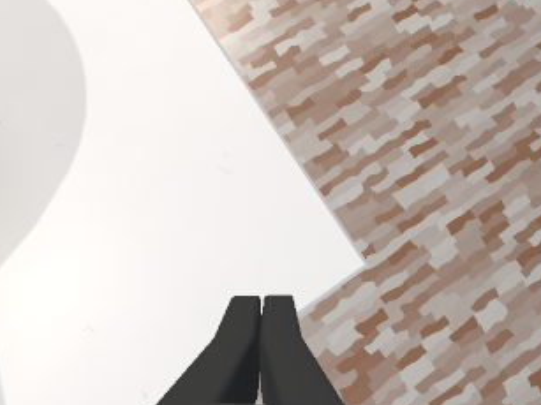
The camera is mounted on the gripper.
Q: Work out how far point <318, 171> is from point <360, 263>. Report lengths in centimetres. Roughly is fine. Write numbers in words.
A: Sixty-six centimetres.
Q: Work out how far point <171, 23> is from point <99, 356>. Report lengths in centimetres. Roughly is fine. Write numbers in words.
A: Fifteen centimetres.
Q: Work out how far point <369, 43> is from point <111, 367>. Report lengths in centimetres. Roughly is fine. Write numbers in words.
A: Eighty-one centimetres.
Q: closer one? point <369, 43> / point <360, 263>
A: Point <360, 263>.
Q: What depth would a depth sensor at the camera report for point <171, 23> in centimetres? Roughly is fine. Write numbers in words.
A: Twenty-nine centimetres.
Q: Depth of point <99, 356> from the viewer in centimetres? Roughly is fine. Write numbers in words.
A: Twenty-seven centimetres.
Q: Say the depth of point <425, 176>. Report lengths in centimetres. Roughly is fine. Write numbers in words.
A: Ninety-four centimetres.
